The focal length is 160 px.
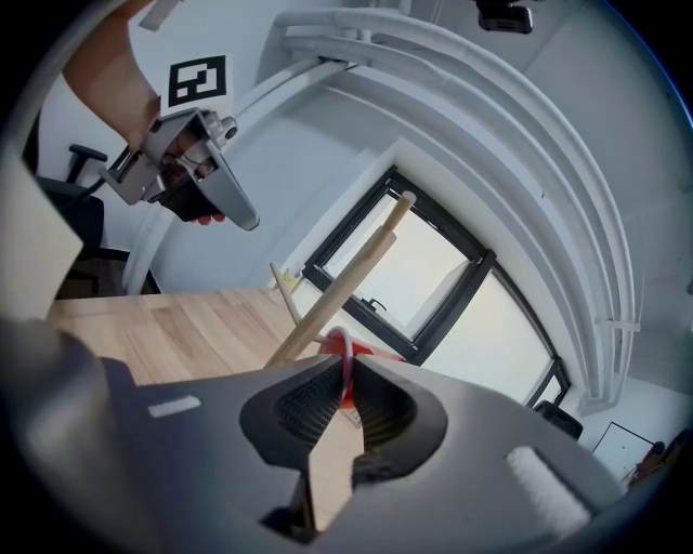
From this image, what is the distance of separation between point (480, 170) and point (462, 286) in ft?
2.415

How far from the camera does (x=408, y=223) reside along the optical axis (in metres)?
1.056

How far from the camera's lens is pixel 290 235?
27.81 inches

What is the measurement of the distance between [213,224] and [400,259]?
44.85 inches

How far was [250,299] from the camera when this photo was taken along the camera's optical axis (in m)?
0.517

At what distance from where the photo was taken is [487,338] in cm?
97.7

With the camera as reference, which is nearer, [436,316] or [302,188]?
[302,188]

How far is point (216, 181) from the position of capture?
117mm

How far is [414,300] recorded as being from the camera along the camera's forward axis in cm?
104.1

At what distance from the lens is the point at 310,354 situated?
0.499 metres

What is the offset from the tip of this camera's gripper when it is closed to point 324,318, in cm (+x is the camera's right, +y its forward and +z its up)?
(-1.5, 3.6, 1.4)

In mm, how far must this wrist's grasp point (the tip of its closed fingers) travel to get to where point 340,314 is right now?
932

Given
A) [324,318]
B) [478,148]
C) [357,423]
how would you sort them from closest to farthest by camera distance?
[324,318], [357,423], [478,148]

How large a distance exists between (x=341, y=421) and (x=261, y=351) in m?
0.260

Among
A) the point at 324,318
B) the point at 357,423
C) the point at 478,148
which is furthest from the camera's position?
the point at 478,148

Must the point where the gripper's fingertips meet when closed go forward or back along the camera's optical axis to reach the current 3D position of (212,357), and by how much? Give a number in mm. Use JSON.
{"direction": "forward", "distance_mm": 133}

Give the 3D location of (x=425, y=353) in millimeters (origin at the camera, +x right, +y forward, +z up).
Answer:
(475, 911, -492)

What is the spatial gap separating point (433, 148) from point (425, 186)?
26.9cm

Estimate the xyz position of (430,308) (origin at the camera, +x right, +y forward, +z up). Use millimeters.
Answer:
(553, 1033, -233)

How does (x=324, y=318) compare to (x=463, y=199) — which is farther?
(x=463, y=199)

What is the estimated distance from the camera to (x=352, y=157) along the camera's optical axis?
0.732 m

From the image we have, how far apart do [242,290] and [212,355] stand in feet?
1.022

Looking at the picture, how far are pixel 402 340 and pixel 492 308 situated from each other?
765 millimetres

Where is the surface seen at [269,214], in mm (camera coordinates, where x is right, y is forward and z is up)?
(-390, 726, 293)

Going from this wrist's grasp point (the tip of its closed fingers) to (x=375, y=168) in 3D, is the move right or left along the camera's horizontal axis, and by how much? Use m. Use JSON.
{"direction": "right", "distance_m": 0.149}

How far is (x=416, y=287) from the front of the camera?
1.043 meters
